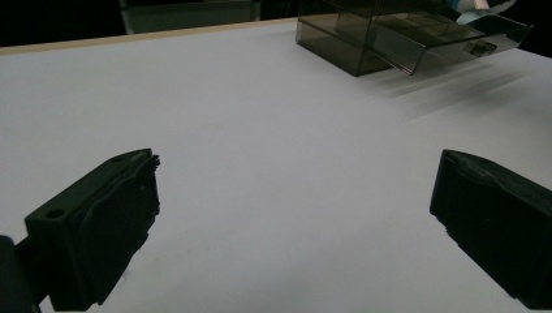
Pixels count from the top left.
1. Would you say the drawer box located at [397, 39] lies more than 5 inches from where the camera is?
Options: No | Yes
Yes
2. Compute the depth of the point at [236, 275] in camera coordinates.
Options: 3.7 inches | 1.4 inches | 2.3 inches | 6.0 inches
6.0 inches
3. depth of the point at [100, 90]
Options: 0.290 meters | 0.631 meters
0.290 meters
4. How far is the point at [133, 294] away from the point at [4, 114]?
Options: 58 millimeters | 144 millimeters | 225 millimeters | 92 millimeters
225 millimeters
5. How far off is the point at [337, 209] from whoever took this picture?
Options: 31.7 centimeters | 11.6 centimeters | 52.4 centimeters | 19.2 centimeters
19.2 centimeters
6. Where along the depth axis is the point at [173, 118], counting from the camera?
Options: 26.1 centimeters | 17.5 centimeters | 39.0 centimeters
26.1 centimeters
